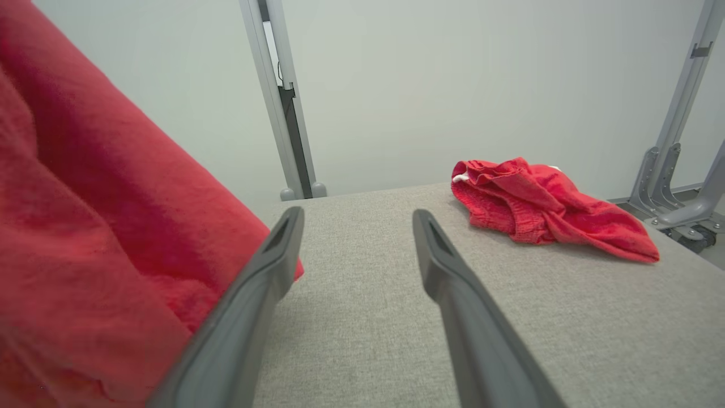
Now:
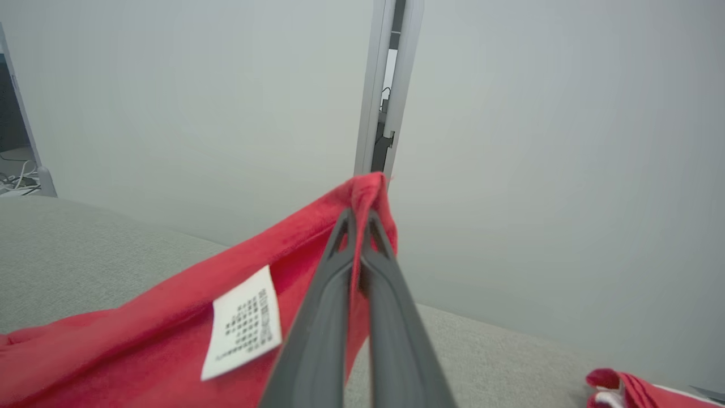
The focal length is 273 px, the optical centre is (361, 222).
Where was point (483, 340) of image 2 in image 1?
[393, 192]
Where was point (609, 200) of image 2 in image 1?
[475, 86]
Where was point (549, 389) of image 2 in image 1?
[436, 197]
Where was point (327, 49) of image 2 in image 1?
[209, 29]
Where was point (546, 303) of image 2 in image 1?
hidden
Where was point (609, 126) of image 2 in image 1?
[452, 27]
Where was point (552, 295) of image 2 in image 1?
hidden
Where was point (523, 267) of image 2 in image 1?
[436, 164]
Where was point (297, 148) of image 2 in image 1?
[216, 127]
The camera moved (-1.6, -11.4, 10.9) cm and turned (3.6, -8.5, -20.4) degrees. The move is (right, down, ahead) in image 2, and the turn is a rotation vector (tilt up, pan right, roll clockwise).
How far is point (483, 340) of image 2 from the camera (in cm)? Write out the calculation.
Same point in image 1: (393, 192)
Lens distortion: small
With the camera's turn undone = (393, 192) rotated by (-3.6, 8.5, 20.4) degrees = (440, 229)
Parallax in y = 229 - 340 = -111 px
Pixels from centre = 229 - 222 = 7 px
Depth = (focal length * move down - pixels from centre * move ahead) / parallax = (273 * (-11.4) - 7 * 10.9) / (-111) = (-3112.2 - 76.3) / (-111) = -3188.5 / (-111) = 28.7 cm
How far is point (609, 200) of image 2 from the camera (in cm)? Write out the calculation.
Same point in image 1: (475, 86)
Lens distortion: too large to triangulate
Estimated depth ≈ 50.0 cm
